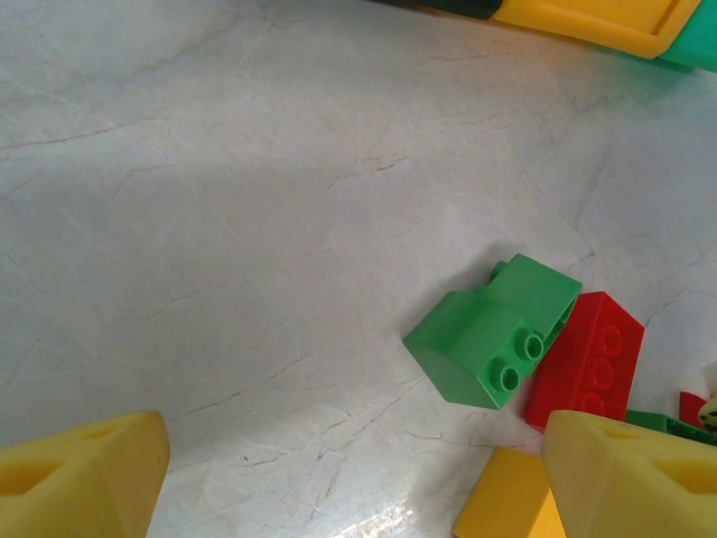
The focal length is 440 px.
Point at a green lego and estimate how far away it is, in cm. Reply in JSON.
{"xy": [476, 348], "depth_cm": 15.2}
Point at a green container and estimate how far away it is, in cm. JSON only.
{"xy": [692, 49], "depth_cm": 23.8}
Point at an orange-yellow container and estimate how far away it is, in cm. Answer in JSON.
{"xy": [635, 27], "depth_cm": 21.4}
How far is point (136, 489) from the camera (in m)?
0.081
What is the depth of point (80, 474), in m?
0.066
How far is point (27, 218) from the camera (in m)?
0.121
